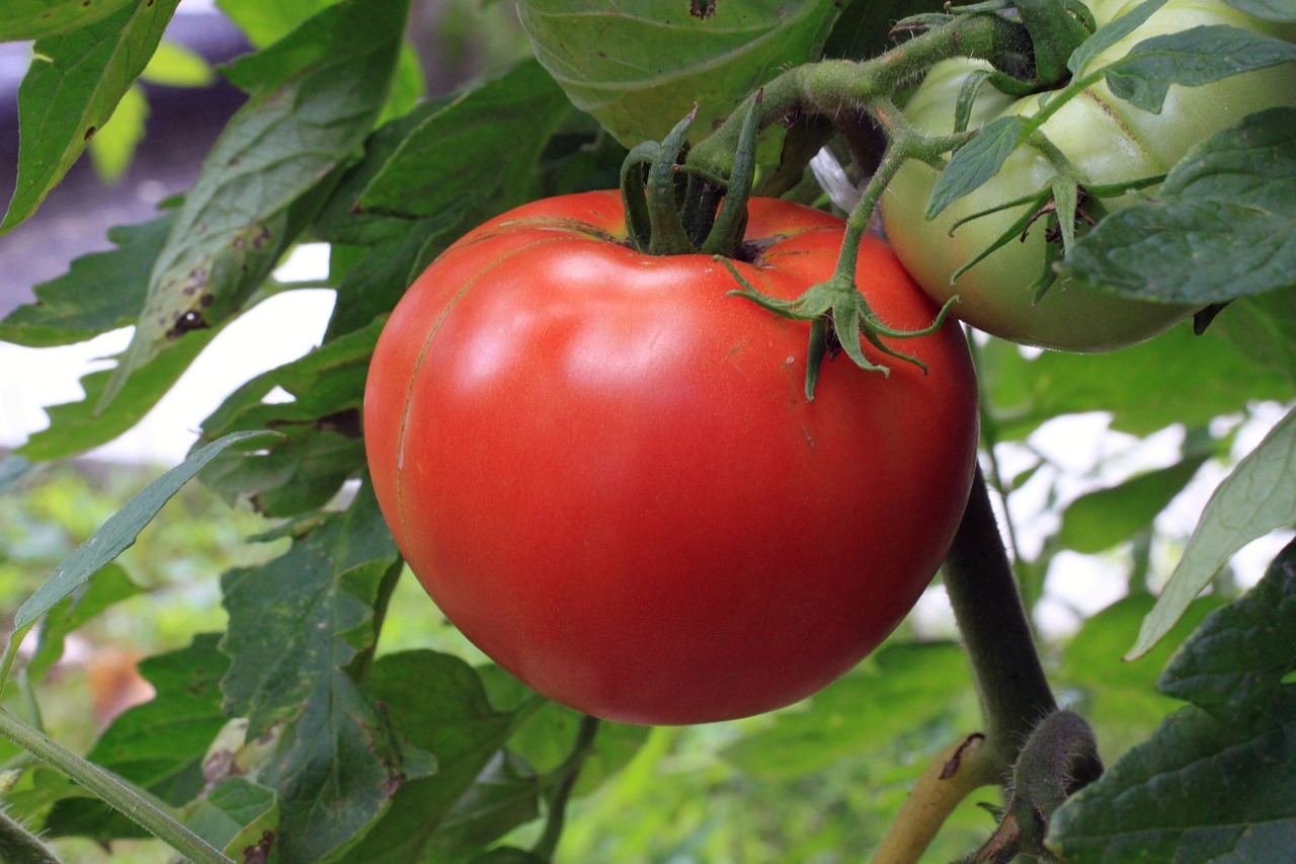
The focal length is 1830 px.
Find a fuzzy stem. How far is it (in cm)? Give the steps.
Position in the image: (857, 81)
Edges: (689, 158), (1009, 23)
Size in the image = sqrt((1009 - 689)^2 + (158 - 23)^2) = 347 px
Actual size: about 5.1 cm
Depth = focal length * actual size / size in the image = 1830 * 5.1 / 347 = 26.9 cm
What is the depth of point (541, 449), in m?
0.26
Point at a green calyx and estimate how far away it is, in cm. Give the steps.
Position in the image: (838, 323)
Edges: (730, 292), (924, 365)
Size in the image = sqrt((924 - 730)^2 + (365 - 292)^2) = 207 px
Actual size: about 2.9 cm
Depth = focal length * actual size / size in the image = 1830 * 2.9 / 207 = 25.6 cm
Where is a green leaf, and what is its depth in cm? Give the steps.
Position in the image: (314, 678)
Edges: (314, 530), (319, 859)
Size in the image = sqrt((319 - 314)^2 + (859 - 530)^2) = 329 px
Actual size: about 5.8 cm
Depth = focal length * actual size / size in the image = 1830 * 5.8 / 329 = 32.3 cm
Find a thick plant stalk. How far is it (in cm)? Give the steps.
Position in the image: (994, 631)
Edges: (979, 467), (1015, 761)
Size in the image = sqrt((1015 - 979)^2 + (761 - 467)^2) = 296 px
Actual size: about 5.2 cm
Depth = focal length * actual size / size in the image = 1830 * 5.2 / 296 = 32.1 cm
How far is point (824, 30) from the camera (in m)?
0.29
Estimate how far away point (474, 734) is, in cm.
37.0
